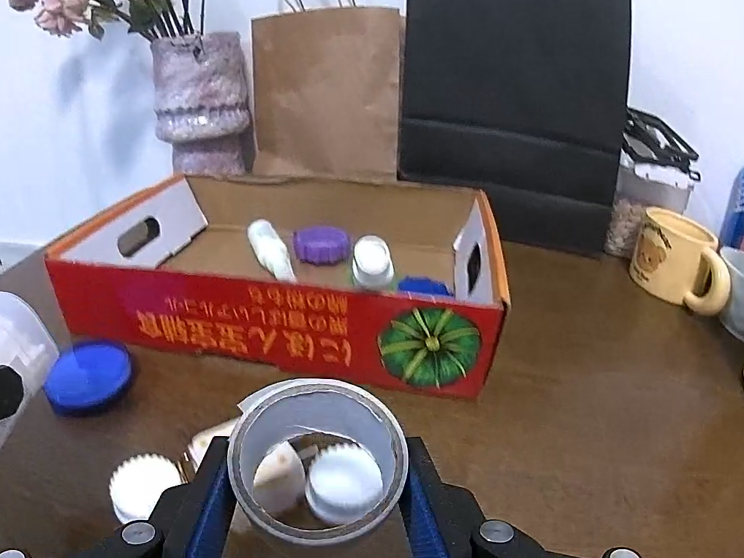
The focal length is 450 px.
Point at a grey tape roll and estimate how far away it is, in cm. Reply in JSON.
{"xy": [289, 410], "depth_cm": 12.0}
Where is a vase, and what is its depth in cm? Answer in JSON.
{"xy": [199, 74], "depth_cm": 48.2}
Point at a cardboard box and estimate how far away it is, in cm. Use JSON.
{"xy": [163, 272], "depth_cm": 26.8}
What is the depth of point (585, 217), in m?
0.434
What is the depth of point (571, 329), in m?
0.330
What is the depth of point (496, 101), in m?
0.409
